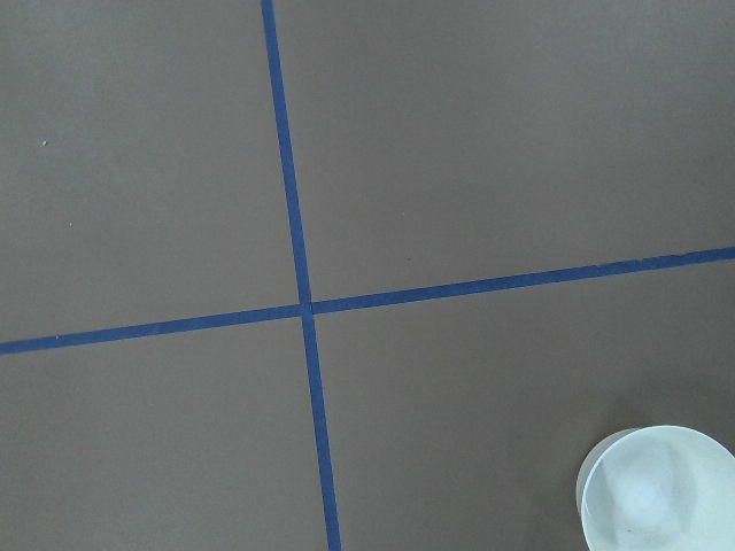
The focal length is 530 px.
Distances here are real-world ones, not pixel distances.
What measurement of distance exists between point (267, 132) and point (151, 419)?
253 millimetres

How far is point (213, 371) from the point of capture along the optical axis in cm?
43.2

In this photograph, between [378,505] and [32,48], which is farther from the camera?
[32,48]

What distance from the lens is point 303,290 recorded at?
433 mm

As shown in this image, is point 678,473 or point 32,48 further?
point 32,48

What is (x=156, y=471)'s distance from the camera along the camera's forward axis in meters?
0.429

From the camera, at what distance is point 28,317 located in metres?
0.442

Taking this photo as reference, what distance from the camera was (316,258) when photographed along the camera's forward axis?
43.4cm

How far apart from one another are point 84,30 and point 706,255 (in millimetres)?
547

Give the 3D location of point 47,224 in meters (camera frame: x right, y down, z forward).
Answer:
(-0.268, -0.045, 0.446)

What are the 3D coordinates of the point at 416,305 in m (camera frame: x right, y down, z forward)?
(0.039, 0.023, 0.428)

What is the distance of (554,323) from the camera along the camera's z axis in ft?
1.386

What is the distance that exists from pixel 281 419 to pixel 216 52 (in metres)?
0.310

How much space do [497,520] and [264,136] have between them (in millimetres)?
360

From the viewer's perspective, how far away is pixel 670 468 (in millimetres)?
407

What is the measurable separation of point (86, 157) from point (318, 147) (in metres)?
0.196

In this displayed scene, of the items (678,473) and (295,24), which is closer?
(678,473)

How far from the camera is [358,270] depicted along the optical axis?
0.432 meters

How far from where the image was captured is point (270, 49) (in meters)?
0.445

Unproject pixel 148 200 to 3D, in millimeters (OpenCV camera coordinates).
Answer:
(-182, -64, 443)

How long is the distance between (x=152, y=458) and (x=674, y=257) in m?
0.447
